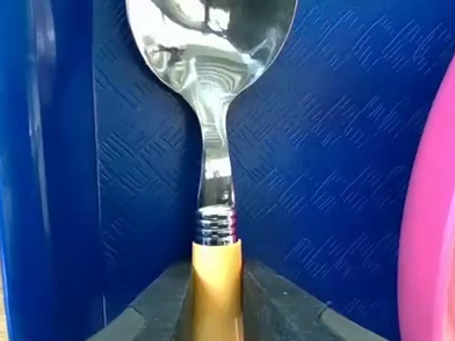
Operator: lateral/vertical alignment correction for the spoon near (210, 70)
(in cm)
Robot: left by 0.4, then up by 5.7
